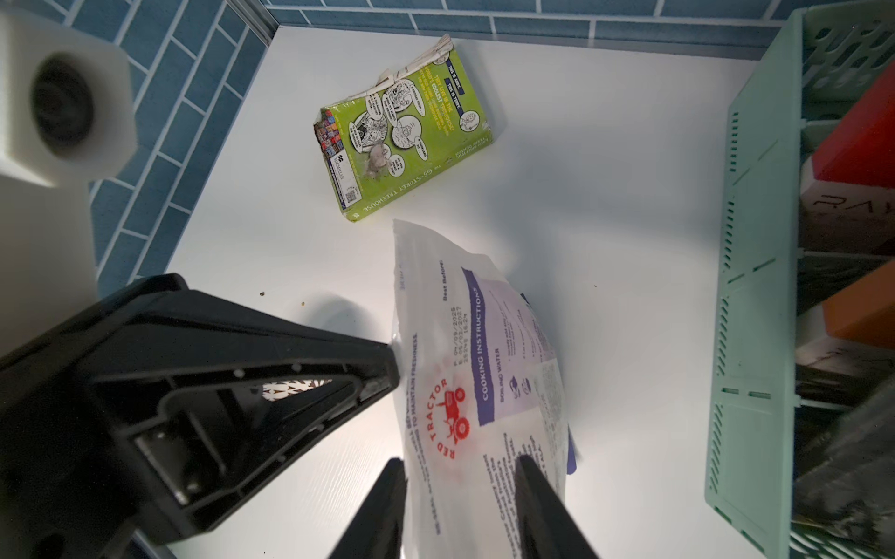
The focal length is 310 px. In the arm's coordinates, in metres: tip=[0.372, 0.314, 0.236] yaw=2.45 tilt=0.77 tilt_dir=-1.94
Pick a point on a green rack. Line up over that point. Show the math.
Green rack: pixel (769, 125)
Spot straight below the gripper: (522, 408)
Error right in the picture ≈ 0.195 m
Error up in the picture ≈ 0.197 m
Picture right, in the arm's axes = (cos(yaw), sin(yaw)) = (cos(2.45), sin(2.45)) = (-0.770, 0.638)
Picture up, in the arm's axes = (-sin(yaw), cos(yaw)) = (-0.638, -0.770)
Move = error right · picture right + error up · picture up = 0.195 · (-0.770, 0.638) + 0.197 · (-0.638, -0.770) = (-0.276, -0.027) m
Goal = tip + move = (0.372, 0.314) + (-0.276, -0.027) = (0.096, 0.287) m
Distance to move = √((-0.276)² + (-0.027)²) = 0.277 m
Already lined up (within 0.02 m)? 0.277 ≥ 0.02, so no
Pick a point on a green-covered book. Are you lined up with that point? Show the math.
Green-covered book: pixel (402, 131)
Spot straight below the gripper: (522, 408)
Error right in the picture ≈ -0.117 m
Error up in the picture ≈ 0.281 m
Picture right, in the arm's axes = (cos(yaw), sin(yaw)) = (cos(2.45), sin(2.45)) = (-0.770, 0.638)
Picture up, in the arm's axes = (-sin(yaw), cos(yaw)) = (-0.638, -0.770)
Move = error right · picture right + error up · picture up = -0.117 · (-0.770, 0.638) + 0.281 · (-0.638, -0.770) = (-0.089, -0.291) m
Goal = tip + move = (0.372, 0.314) + (-0.089, -0.291) = (0.283, 0.023) m
Distance to move = √((-0.089)² + (-0.291)²) = 0.304 m
Lined up (within 0.02 m)? 0.304 ≥ 0.02, so no
